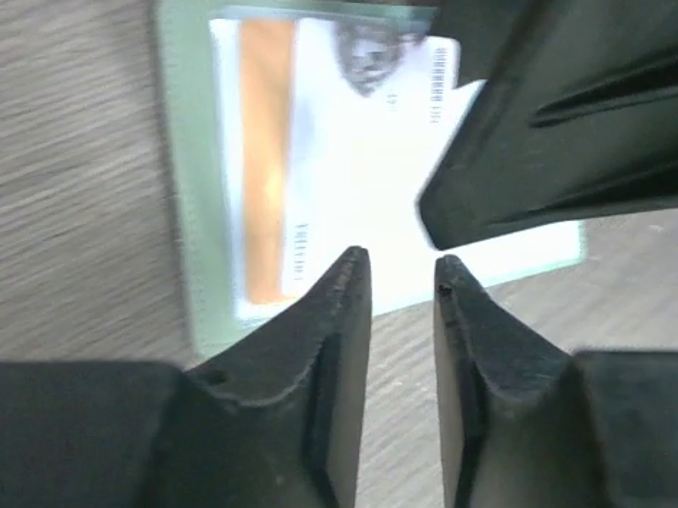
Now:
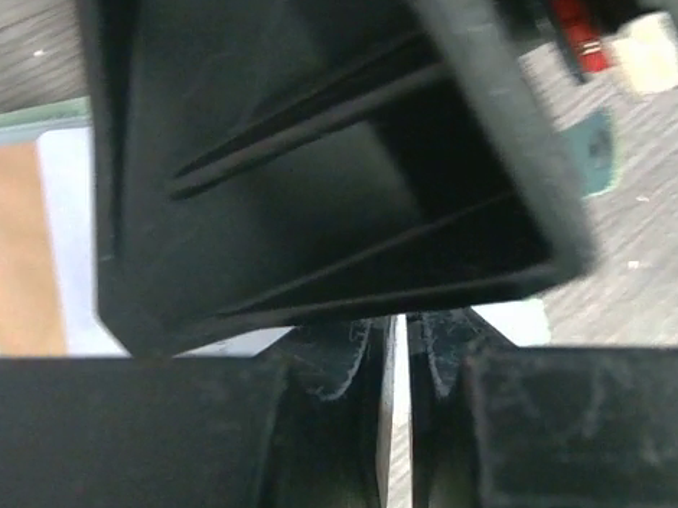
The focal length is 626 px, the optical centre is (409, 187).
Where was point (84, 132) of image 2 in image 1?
[327, 23]
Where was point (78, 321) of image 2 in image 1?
[302, 159]
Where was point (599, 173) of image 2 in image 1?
hidden
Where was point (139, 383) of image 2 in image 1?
on the gripper
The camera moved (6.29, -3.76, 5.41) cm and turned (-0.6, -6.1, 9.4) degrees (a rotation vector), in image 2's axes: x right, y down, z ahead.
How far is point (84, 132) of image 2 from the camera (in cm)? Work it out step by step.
In image 1: (327, 23)
Lens distortion: small
Corrected for the turn = (327, 23) rotated by (0.6, 6.1, -9.4) degrees = (368, 28)
Disparity in x = 368 - 84 = 284 px
Pixels from centre = 368 - 409 = -41 px
Depth = (focal length * move right - pixels from centre * move ahead) / disparity = (626 * 6.29 - (-41) * 5.41) / 284 = (3937.54 - (-221.81)) / 284 = 4159.35 / 284 = 14.6 cm
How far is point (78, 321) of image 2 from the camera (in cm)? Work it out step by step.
In image 1: (302, 159)
Lens distortion: small
Corrected for the turn = (302, 159) rotated by (0.6, 6.1, -9.4) degrees = (366, 165)
Disparity in x = 366 - 78 = 288 px
Pixels from centre = 366 - 409 = -43 px
Depth = (focal length * move right - pixels from centre * move ahead) / disparity = (626 * 6.29 - (-43) * 5.41) / 288 = (3937.54 - (-232.63)) / 288 = 4170.17 / 288 = 14.5 cm
